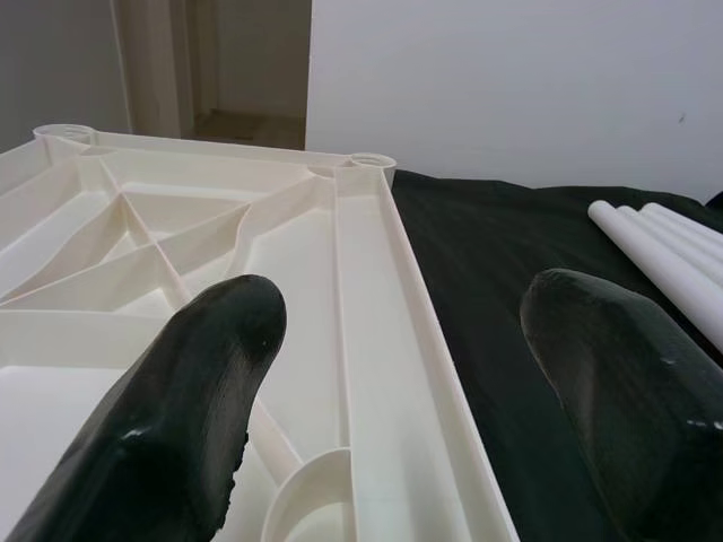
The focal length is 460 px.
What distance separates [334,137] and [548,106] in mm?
293

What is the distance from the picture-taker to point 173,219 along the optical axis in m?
0.36

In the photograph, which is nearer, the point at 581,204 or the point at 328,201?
the point at 328,201

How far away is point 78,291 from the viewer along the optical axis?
25.5cm

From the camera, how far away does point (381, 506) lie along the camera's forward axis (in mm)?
162

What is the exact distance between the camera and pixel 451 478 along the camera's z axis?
0.18 m

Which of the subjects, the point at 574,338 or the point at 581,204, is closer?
the point at 574,338

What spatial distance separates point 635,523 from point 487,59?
615mm

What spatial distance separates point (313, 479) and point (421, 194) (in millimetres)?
439

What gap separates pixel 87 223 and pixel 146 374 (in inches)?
12.14

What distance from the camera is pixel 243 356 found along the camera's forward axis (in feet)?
0.26

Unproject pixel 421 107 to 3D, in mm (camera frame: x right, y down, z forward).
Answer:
(70, -216, 608)

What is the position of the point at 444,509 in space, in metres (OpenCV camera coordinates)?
(0.027, 0.088, 0.166)

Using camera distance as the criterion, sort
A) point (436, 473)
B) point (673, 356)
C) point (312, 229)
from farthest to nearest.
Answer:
point (312, 229)
point (436, 473)
point (673, 356)

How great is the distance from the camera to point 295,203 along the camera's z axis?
16.52 inches

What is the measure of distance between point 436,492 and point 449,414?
3.4cm

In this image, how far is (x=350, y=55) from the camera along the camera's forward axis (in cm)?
57.6

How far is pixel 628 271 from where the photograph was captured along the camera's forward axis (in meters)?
0.42

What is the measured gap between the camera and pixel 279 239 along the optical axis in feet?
1.21

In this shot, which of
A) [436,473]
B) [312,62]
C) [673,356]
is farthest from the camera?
[312,62]

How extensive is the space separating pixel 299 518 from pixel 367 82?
0.55 meters

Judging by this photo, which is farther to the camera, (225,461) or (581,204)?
(581,204)

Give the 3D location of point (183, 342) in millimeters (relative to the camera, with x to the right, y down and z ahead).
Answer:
(-28, 11, 68)
